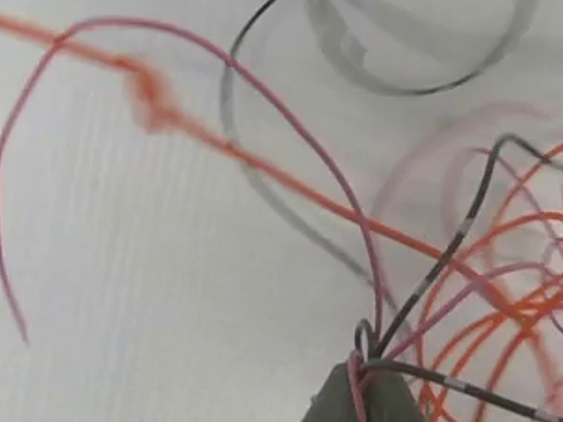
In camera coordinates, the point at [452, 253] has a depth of 25.6 centimetres.
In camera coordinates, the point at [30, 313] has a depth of 28.1 centimetres.
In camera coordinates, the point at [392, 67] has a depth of 26.0 centimetres.
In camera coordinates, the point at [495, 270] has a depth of 25.3 centimetres.
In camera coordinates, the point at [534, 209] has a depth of 25.1 centimetres.
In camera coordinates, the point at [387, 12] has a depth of 26.0 centimetres.
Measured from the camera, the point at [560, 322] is 25.0 centimetres away.
